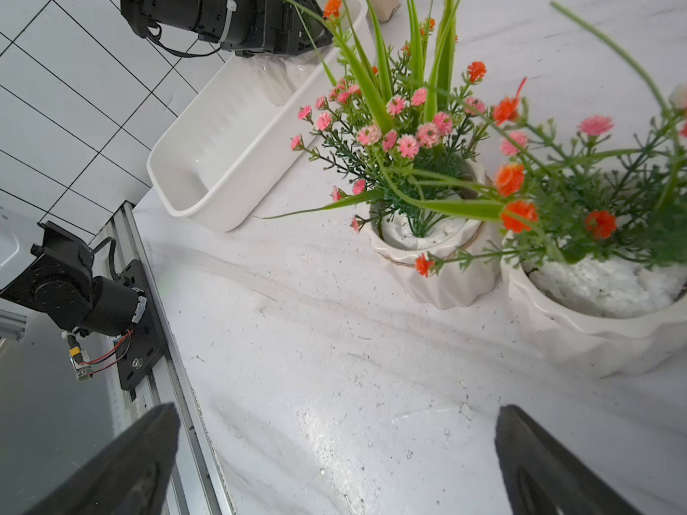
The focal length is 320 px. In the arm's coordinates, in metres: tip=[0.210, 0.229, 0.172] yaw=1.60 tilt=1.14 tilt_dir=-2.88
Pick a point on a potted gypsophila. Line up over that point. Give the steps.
Potted gypsophila: at (616, 220)
Going straight down, the gripper lands at: (446, 458)
Gap right in the image ≈ 0.098 m
Gap up in the image ≈ 0.062 m
Image right, in the arm's axes = (cos(yaw), sin(yaw)) = (cos(1.60), sin(1.60)) = (-0.029, 1.000)
Image up, in the arm's axes = (-sin(yaw), cos(yaw)) = (-1.000, -0.029)
Move = gap right × image right + gap up × image up = 0.098 × (-0.029, 1.000) + 0.062 × (-1.000, -0.029) = (-0.065, 0.096) m
Goal = tip + move = (0.210, 0.229) + (-0.065, 0.096) = (0.145, 0.325) m
Length of the move = √((-0.065)² + 0.096²) = 0.116 m
Lined up already (within 0.02 m)? 0.116 ≥ 0.02, so no
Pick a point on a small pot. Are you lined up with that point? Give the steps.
Small pot: at (594, 345)
Going straight down, the gripper lands at: (446, 458)
Gap right in the image ≈ 0.087 m
Gap up in the image ≈ 0.036 m
Image right, in the arm's axes = (cos(yaw), sin(yaw)) = (cos(1.60), sin(1.60)) = (-0.029, 1.000)
Image up, in the arm's axes = (-sin(yaw), cos(yaw)) = (-1.000, -0.029)
Move = gap right × image right + gap up × image up = 0.087 × (-0.029, 1.000) + 0.036 × (-1.000, -0.029) = (-0.039, 0.086) m
Goal = tip + move = (0.210, 0.229) + (-0.039, 0.086) = (0.171, 0.315) m
Length of the move = √((-0.039)² + 0.086²) = 0.094 m
Lined up (within 0.02 m)? 0.094 ≥ 0.02, so no
